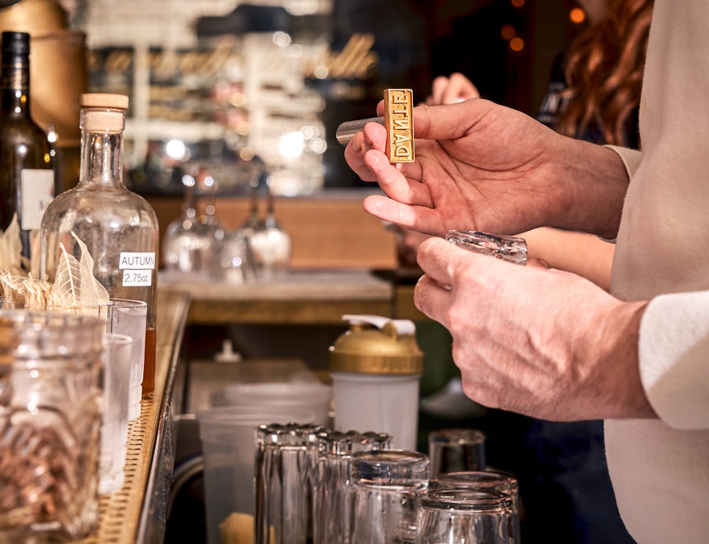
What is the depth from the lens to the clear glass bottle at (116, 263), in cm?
100.7
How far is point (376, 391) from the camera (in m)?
1.42
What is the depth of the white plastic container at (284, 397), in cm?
159.7
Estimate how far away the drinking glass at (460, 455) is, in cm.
148.0
